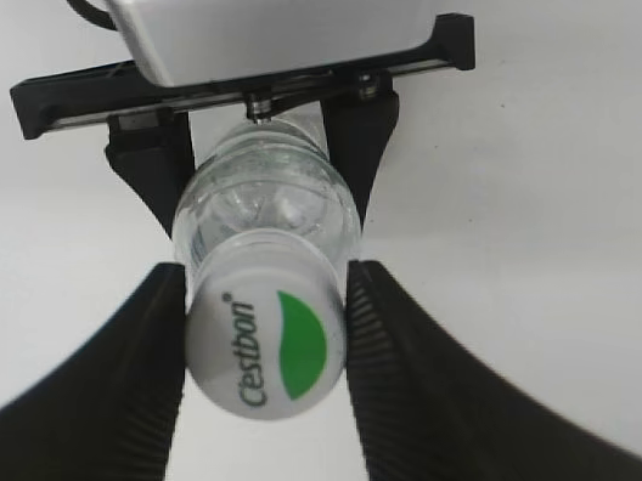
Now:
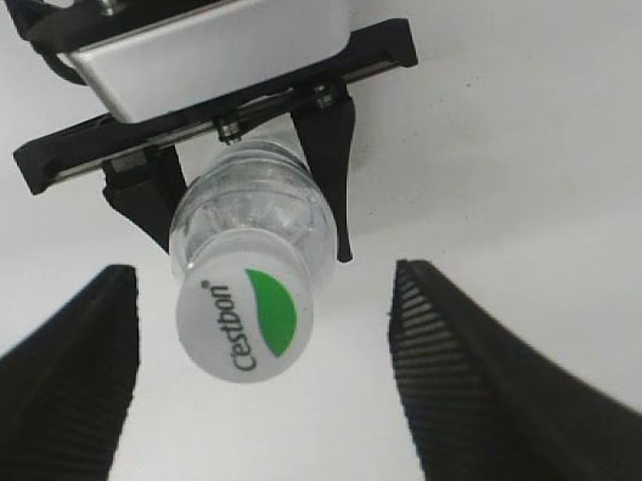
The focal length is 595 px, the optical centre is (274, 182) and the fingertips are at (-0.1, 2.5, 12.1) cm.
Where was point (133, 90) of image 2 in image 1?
[173, 47]
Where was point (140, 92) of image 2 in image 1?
[181, 52]
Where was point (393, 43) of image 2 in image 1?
[451, 40]
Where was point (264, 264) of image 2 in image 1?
[300, 289]
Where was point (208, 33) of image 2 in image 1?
out of view
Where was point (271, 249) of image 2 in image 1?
[309, 269]
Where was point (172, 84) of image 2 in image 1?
[220, 48]
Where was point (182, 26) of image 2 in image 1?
out of view
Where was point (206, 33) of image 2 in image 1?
out of view
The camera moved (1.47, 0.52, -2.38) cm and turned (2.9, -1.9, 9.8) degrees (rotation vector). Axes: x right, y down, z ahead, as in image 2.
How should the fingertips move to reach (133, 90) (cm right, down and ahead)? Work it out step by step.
In image 1: (173, 47)
Lens distortion: small
With the camera's turn undone = (173, 47) rotated by (-2.9, 1.9, -9.8) degrees = (175, 96)
Disparity in x = 175 − 133 = 42 px
Pixels from centre = 175 − 274 = -99 px
Depth = (focal length × move right − pixels from centre × move ahead) / disparity = (595 × 1.47 − (-99) × (-2.38)) / 42 = (874.65 − 235.62) / 42 = 639.03 / 42 = 15.2 cm
Right of the camera = (x − centre x) × depth / focal length = (133 − 274) × 15.2 / 595 = -3.6 cm
Down from the camera = (y − centre y) × depth / focal length = (90 − 182) × 15.2 / 595 = -2.4 cm
From the fingertips = (right, down, depth) − fingertips = (-3.6, -2.4, 15.2) − (-0.1, 2.5, 12.1) = (-3.5, -4.9, 3.1) cm
Between the fingers? no
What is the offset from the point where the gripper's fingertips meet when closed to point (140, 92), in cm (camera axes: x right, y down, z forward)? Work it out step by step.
In image 1: (181, 52)
Lens distortion: small
With the camera's turn undone = (181, 52) rotated by (-2.9, 1.9, -9.8) degrees = (184, 99)
Disparity in x = 184 − 140 = 44 px
Pixels from centre = 184 − 274 = -90 px
Depth = (focal length × move right − pixels from centre × move ahead) / disparity = (595 × 1.47 − (-90) × (-2.38)) / 44 = (874.65 − 214.2) / 44 = 660.45 / 44 = 15.0 cm
Right of the camera = (x − centre x) × depth / focal length = (140 − 274) × 15.0 / 595 = -3.4 cm
Down from the camera = (y − centre y) × depth / focal length = (92 − 182) × 15.0 / 595 = -2.3 cm
From the fingertips = (right, down, depth) − fingertips = (-3.4, -2.3, 15.0) − (-0.1, 2.5, 12.1) = (-3.3, -4.8, 2.9) cm
Between the fingers? no
